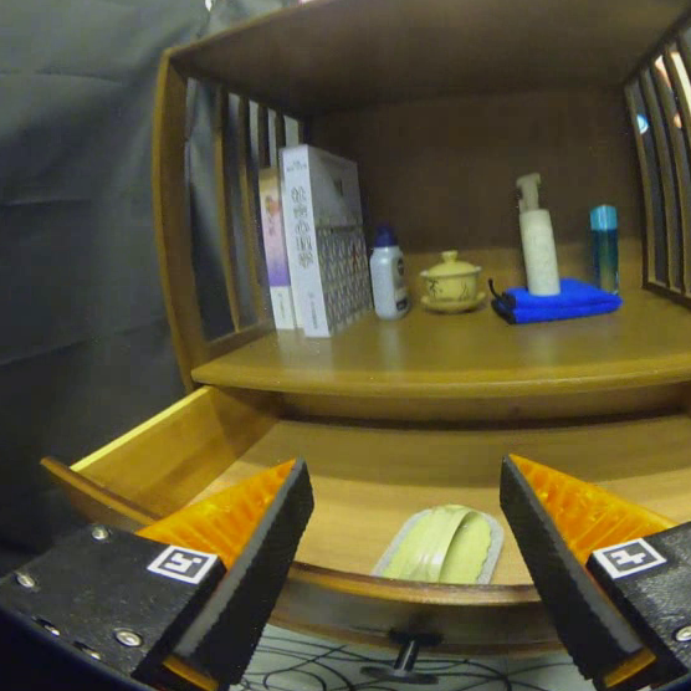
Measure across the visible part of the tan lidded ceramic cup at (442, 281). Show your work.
Physical span: about 8.4 cm
Edge pixels: (419, 281), (485, 281)
Apparent span = 485 - 419 = 66 px
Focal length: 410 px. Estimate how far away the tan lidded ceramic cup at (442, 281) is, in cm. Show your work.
Distance from the camera = focal length * physical span / apparent span = 410 * 8.4 / 66 = 52.2 cm
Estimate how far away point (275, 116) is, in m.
0.533
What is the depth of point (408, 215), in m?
0.622
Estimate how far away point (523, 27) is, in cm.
33.6
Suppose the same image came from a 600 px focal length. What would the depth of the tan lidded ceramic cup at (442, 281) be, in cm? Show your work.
Distance from the camera = focal length * physical span / apparent span = 600 * 8.4 / 66 = 76.4 cm
